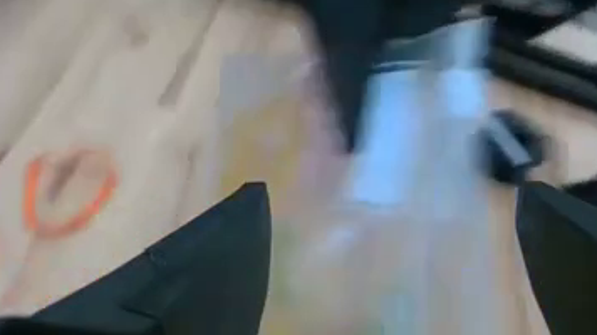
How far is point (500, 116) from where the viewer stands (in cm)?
50.6

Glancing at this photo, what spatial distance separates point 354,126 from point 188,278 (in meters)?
0.120

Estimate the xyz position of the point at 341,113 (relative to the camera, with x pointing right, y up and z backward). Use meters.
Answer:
(0.015, 0.018, -0.182)

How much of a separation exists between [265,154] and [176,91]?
0.093 m

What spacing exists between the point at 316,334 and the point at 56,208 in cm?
18.8

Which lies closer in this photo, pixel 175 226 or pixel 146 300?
pixel 146 300

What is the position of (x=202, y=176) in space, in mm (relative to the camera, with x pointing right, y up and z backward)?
(-71, -6, -418)

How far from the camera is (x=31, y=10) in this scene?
46.8 centimetres

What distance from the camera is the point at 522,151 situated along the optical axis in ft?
1.595

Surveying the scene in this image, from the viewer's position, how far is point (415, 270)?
0.419 metres

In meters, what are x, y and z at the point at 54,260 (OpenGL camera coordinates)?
(-0.148, -0.056, -0.353)

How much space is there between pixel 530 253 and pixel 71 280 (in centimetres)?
31.3

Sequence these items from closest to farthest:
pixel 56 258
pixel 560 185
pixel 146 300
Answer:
pixel 146 300 < pixel 56 258 < pixel 560 185

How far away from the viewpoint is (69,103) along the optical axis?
0.424 m

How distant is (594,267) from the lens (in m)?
0.077

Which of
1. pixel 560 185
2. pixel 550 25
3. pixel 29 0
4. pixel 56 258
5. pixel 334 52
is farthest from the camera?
pixel 560 185

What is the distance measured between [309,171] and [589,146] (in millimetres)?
336

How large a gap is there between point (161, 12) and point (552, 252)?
0.483 meters

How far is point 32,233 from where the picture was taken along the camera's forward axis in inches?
14.16

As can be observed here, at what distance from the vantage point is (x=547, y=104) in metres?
0.598

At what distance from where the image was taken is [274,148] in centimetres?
45.3

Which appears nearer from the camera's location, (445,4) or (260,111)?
(445,4)

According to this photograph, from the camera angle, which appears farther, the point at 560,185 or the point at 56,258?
the point at 560,185
